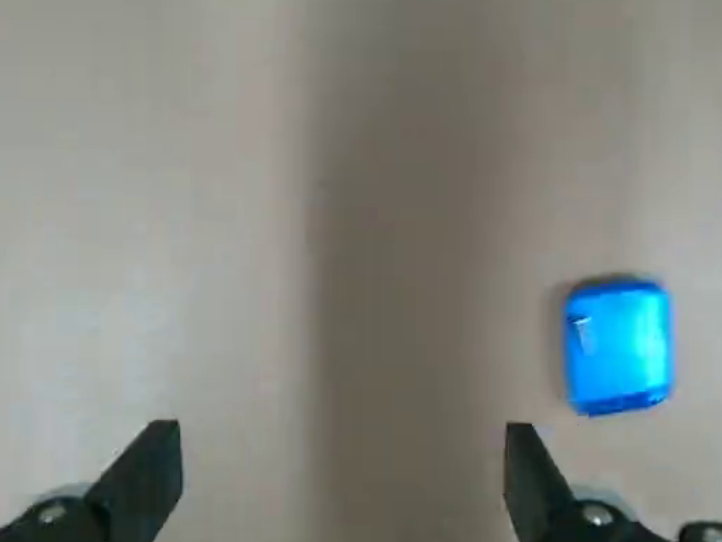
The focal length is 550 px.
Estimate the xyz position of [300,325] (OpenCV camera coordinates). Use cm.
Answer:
(-4.8, 4.3, 43.7)

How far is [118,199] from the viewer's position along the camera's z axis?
16.21 inches

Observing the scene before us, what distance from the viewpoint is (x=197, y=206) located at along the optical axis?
41.7 centimetres

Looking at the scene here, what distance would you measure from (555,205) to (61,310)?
39.3 cm

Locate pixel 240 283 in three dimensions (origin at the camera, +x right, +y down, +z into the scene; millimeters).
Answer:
(-93, 9, 428)

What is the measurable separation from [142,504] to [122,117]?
13.80 inches

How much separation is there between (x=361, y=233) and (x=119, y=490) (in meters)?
0.33

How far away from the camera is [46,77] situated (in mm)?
395

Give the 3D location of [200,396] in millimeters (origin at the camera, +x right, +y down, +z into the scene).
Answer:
(-126, 98, 438)

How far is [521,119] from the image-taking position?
16.90 inches

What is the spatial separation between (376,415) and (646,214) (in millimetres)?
278

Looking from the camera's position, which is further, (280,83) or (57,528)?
(280,83)

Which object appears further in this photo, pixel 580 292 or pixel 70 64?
pixel 580 292

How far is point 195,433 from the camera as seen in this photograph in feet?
1.45

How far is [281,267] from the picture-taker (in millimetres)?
429

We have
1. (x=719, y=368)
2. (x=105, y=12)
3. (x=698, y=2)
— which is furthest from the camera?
(x=719, y=368)

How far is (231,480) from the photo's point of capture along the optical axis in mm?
450

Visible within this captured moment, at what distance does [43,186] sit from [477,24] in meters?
0.35

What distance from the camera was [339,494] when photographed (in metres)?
0.46

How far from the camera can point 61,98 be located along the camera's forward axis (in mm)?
398

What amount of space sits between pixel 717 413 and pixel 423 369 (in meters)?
0.27

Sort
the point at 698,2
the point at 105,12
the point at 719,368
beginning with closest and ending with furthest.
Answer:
1. the point at 105,12
2. the point at 698,2
3. the point at 719,368

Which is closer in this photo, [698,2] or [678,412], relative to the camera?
[698,2]
